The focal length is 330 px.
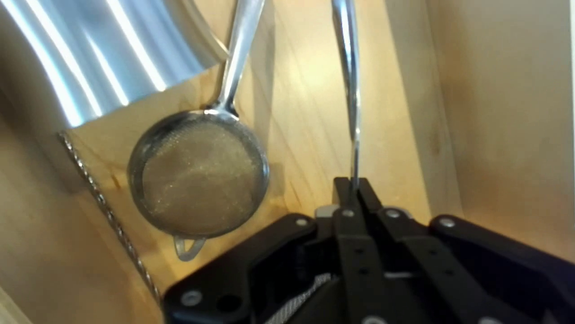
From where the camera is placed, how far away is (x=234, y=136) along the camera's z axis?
0.625 ft

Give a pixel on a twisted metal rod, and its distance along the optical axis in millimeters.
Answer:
(108, 206), 175 millimeters

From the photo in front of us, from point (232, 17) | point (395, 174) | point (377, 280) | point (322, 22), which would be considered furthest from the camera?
point (395, 174)

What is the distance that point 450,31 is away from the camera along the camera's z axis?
0.701ft

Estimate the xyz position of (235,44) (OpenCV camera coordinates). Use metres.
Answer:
(-0.029, -0.064, 0.178)

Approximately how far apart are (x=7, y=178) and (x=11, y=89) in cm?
3.4

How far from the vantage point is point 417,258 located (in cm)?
9.4

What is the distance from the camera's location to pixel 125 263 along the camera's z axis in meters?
0.186

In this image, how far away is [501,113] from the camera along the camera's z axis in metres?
0.208

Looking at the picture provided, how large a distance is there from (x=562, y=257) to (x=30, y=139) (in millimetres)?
315

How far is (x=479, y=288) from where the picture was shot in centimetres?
8.0

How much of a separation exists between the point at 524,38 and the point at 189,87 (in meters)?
0.181

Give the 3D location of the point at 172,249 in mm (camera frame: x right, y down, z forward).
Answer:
(-69, 51, 194)

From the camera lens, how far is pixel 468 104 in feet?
0.748

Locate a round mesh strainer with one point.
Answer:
(200, 175)

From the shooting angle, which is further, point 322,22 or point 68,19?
point 322,22

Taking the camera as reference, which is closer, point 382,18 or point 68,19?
point 68,19

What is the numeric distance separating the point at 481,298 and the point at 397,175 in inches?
7.00

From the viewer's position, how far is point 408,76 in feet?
0.754
